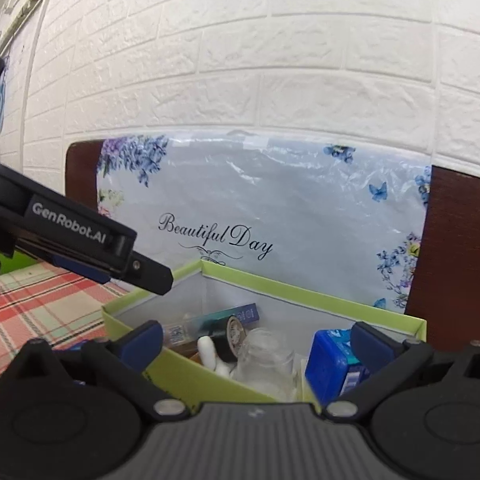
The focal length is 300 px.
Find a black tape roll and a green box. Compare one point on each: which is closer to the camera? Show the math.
Black tape roll: at (226, 333), depth ≈ 26.8 cm
Green box: at (205, 287), depth ≈ 38.1 cm
Comparison: 26.8 < 38.1
Closer: black tape roll
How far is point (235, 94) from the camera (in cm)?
32.8
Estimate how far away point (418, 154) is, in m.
0.252
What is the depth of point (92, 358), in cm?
7.3
